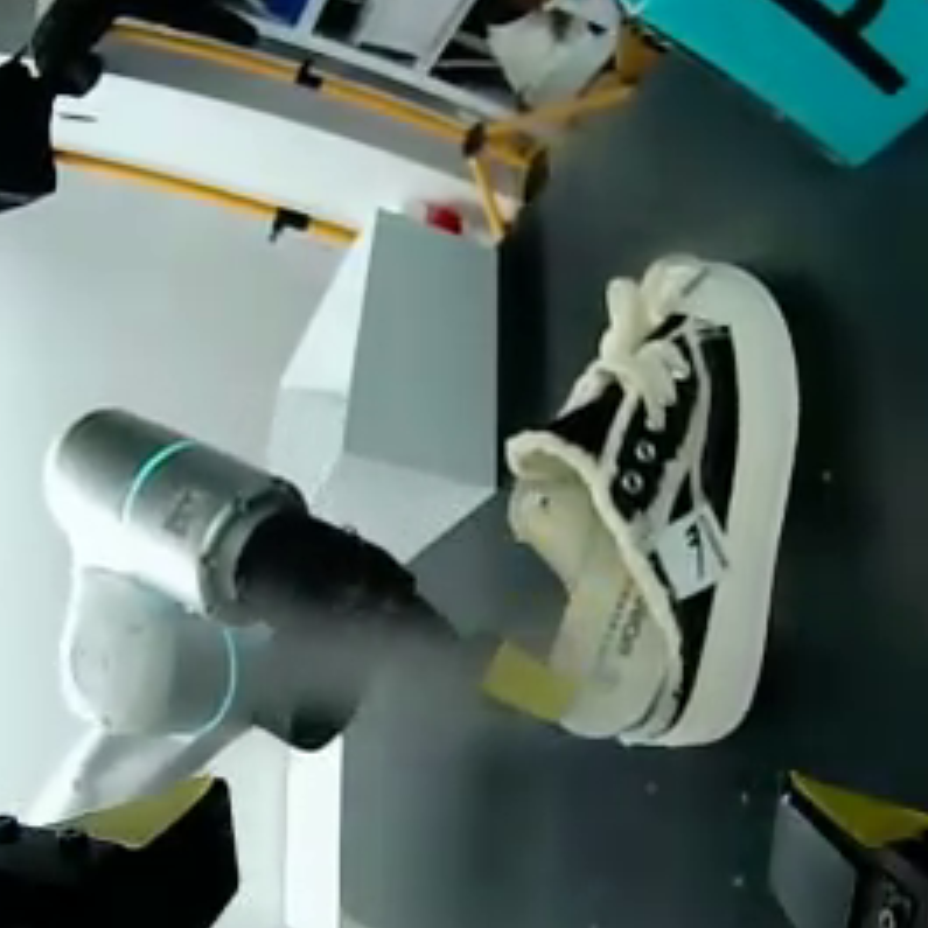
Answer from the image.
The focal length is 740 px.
The sneaker at (649, 492): how wide?
A: 13.4 centimetres
B: 7.1 centimetres
A
Say the depth of the sneaker at (649, 492).
A: 67.1 centimetres
B: 32.8 centimetres
B
